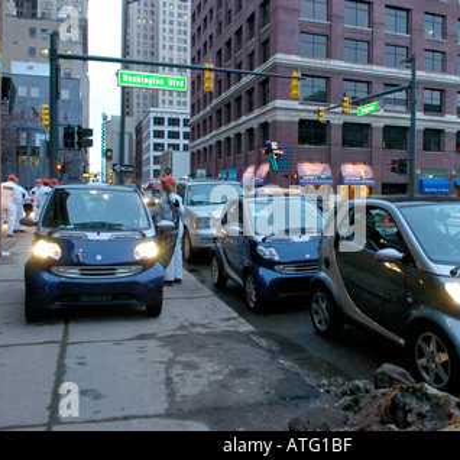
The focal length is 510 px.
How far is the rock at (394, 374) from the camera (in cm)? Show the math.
Edge pixels: (373, 382), (413, 378)
Physical span ~ 32.1 cm
Span in the image = sqrt((413 - 373)**2 + (382 - 378)**2) = 40 px
Distance from the camera = focal length * physical span / span in the image = 510 * 32.1 / 40 = 409.3 cm
